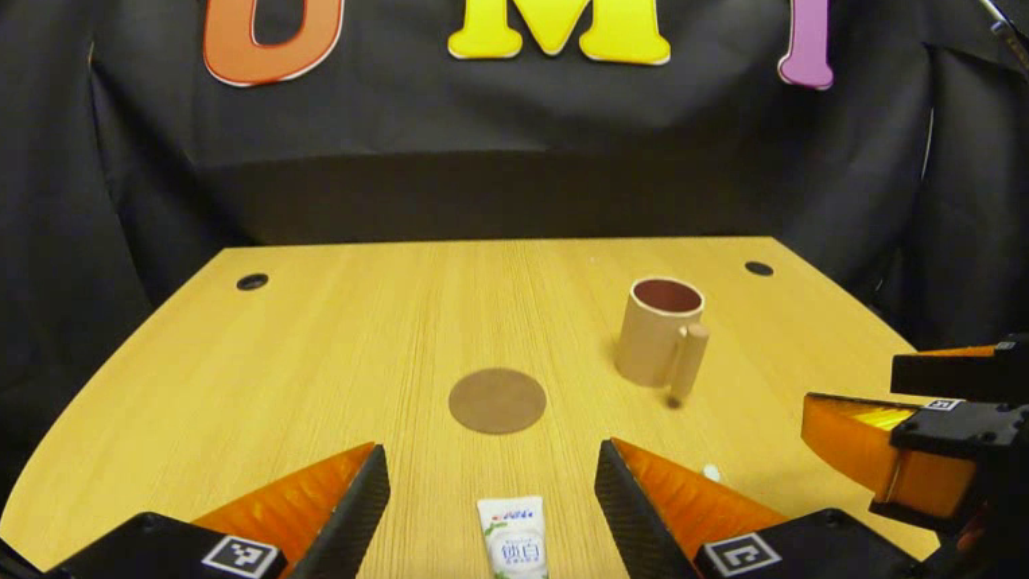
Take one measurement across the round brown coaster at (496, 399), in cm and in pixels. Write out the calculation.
True span: about 8.8 cm
Opposite edges: (449, 396), (545, 405)
Apparent span = sqrt((545 - 449)^2 + (405 - 396)^2) = 96 px
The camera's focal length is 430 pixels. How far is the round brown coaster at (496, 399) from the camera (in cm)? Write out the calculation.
Depth = focal length * true span / apparent span = 430 * 8.8 / 96 = 39.4 cm
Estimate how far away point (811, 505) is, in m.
0.231
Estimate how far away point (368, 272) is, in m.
0.601
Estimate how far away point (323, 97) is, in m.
0.563
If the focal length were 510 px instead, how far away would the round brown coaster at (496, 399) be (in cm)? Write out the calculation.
Depth = focal length * true span / apparent span = 510 * 8.8 / 96 = 46.8 cm
